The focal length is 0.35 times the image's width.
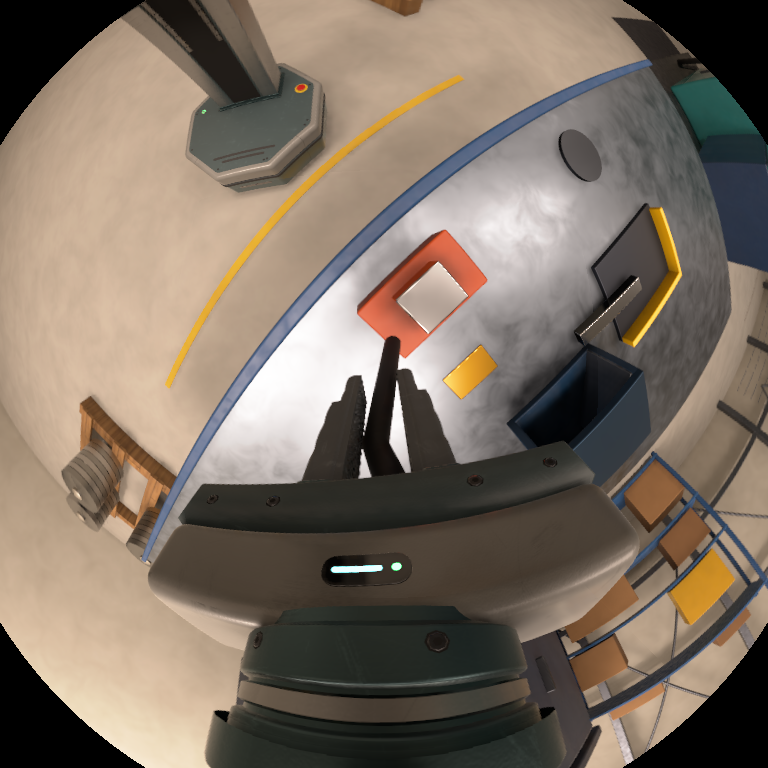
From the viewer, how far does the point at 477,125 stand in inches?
32.40

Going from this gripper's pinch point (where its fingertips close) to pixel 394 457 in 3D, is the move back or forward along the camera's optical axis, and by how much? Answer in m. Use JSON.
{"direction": "back", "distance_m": 0.080}

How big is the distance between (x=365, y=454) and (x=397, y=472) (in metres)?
0.031

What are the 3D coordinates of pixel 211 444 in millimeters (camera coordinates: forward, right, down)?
(416, -312, 109)

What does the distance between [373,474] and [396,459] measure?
14 millimetres

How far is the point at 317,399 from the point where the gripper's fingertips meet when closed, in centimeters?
21.4

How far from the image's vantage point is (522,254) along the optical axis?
33.2cm

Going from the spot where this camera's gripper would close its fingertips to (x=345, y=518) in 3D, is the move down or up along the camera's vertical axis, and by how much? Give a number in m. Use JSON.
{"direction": "down", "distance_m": 0.032}

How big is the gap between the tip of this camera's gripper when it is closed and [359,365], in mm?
179

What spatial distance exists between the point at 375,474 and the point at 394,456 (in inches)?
0.59

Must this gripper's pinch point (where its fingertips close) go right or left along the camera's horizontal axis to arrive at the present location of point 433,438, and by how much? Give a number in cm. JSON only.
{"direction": "right", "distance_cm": 2.3}

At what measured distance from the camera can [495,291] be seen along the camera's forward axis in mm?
353

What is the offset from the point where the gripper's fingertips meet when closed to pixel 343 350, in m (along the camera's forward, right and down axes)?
(0.163, -0.054, -0.048)

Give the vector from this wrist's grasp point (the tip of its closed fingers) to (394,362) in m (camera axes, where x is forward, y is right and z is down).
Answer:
(0.009, 0.010, -0.019)

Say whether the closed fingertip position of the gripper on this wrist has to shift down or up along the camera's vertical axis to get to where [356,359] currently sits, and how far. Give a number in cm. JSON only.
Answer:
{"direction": "up", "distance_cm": 3.6}

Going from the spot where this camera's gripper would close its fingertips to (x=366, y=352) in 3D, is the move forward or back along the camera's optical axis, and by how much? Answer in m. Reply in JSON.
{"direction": "forward", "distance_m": 0.167}

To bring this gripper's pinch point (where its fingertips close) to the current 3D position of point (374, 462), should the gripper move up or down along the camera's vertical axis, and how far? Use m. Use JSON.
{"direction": "down", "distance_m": 0.035}

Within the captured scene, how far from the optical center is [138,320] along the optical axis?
104.3cm

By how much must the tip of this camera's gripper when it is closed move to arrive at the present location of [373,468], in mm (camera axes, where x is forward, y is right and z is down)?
(-84, -3, 38)

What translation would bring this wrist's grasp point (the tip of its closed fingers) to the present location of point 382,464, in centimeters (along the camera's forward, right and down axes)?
(-8.7, 0.1, 3.5)
